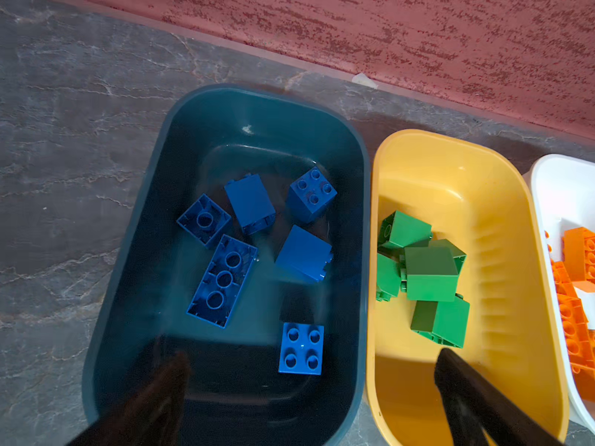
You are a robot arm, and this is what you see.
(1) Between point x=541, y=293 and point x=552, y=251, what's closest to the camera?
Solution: Point x=541, y=293
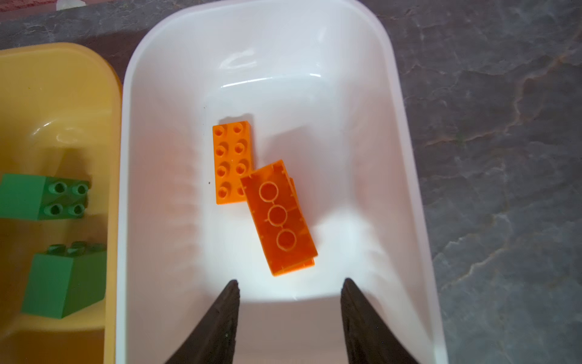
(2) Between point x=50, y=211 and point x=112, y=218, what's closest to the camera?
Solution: Point x=112, y=218
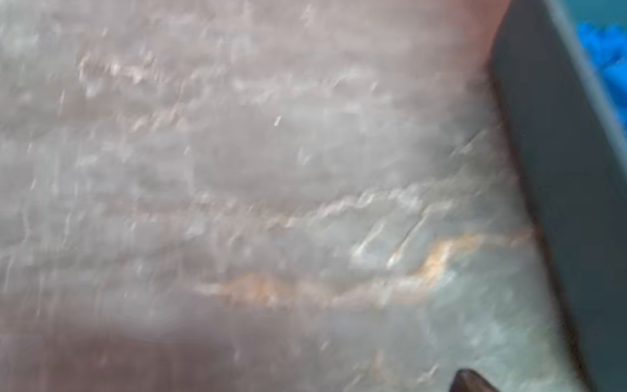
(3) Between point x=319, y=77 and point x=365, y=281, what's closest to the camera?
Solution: Point x=365, y=281
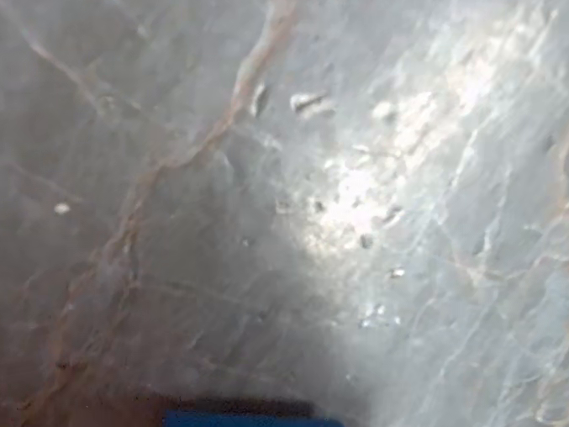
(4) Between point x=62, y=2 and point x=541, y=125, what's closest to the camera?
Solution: Point x=62, y=2
